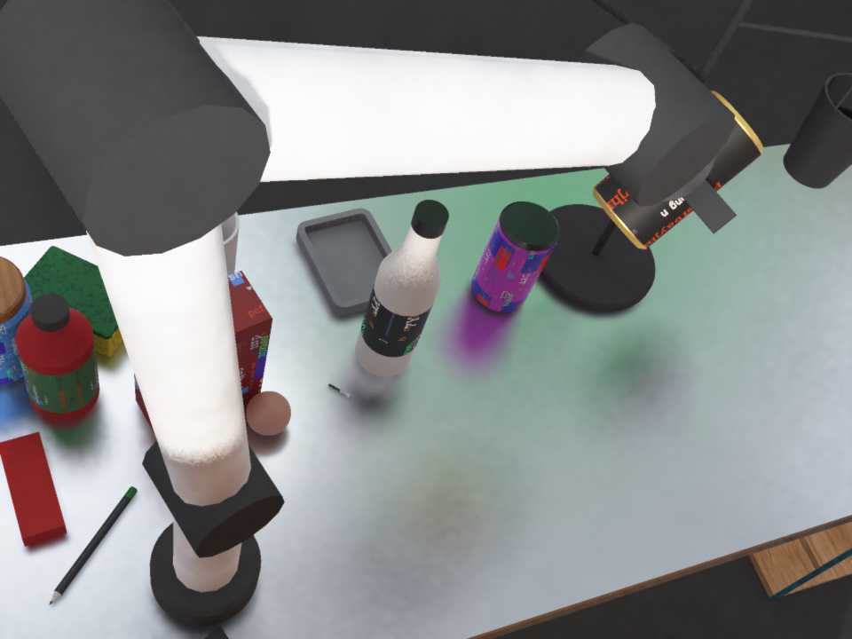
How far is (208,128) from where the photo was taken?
1.020ft

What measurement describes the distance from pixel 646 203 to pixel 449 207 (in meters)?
0.599

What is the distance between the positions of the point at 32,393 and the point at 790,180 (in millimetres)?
1000

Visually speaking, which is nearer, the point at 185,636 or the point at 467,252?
the point at 185,636

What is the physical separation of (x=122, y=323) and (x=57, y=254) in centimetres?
55.0

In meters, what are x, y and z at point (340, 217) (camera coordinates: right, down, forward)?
(-0.097, -0.115, 1.068)

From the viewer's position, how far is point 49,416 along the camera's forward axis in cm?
87.6

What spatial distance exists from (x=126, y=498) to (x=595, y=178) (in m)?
0.700

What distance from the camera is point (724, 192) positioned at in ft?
4.132

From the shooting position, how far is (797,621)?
184.9cm

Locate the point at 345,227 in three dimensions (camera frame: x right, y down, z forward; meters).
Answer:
(-0.092, -0.105, 1.079)

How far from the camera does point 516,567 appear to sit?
2.955 feet

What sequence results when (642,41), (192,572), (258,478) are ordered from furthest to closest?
(192,572) → (258,478) → (642,41)

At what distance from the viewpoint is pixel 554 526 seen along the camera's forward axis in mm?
933

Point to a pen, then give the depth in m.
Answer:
(93, 544), 0.818 m

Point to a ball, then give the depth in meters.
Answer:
(268, 413), 0.888 meters

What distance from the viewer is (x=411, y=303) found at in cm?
87.4

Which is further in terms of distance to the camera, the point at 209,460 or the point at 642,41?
the point at 209,460

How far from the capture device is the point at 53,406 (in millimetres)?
858
